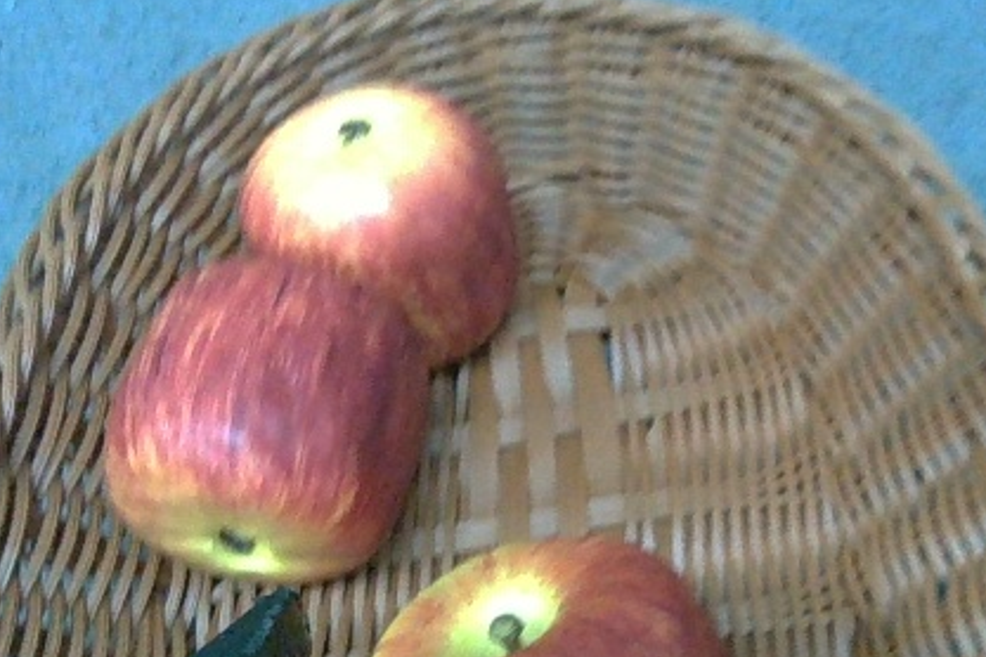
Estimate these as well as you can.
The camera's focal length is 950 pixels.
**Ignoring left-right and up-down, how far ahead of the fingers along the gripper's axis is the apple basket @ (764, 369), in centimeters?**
Close to 16.4 centimeters.

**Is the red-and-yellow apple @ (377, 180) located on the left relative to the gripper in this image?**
yes

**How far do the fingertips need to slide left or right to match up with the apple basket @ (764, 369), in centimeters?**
Around 3.8 centimeters right.

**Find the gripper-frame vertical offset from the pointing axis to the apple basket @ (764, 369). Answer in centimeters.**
The gripper should go 5.8 centimeters down.

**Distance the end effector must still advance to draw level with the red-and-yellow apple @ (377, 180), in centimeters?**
Around 13.6 centimeters forward.

